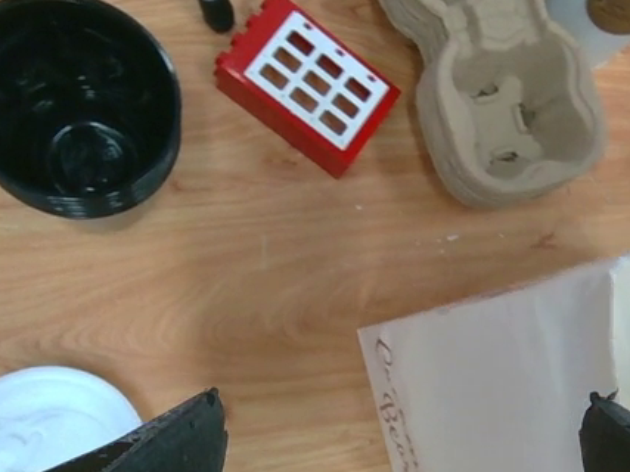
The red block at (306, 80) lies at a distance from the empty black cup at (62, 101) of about 5.4 inches.
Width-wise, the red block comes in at 2.7 inches.
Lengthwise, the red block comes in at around 3.8 inches.
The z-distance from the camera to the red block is 15.3 inches.
